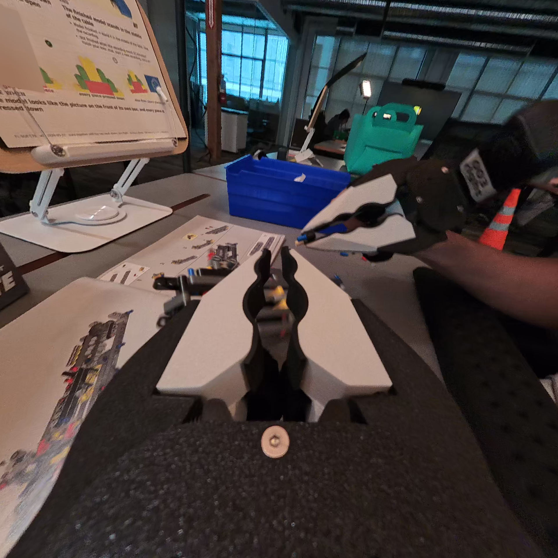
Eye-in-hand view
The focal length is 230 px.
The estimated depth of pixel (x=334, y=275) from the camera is 39.2cm.
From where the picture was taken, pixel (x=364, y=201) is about 21.5cm away.
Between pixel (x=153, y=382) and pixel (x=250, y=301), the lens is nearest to pixel (x=153, y=382).
